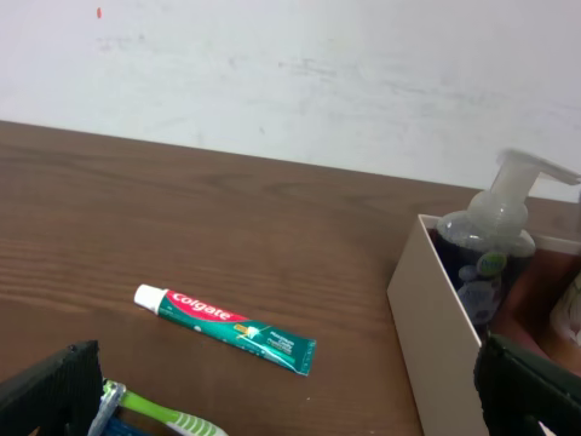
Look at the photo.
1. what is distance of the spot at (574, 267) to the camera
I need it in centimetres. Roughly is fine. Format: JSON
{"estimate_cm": 37}
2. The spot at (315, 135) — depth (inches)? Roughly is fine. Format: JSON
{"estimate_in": 24}
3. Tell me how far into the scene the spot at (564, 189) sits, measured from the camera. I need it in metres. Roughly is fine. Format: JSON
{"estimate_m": 0.68}
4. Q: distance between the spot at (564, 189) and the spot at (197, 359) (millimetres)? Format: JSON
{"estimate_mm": 690}
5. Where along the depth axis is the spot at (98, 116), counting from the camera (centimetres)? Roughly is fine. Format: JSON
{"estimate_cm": 56}
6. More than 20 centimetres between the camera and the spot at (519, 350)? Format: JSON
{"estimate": false}
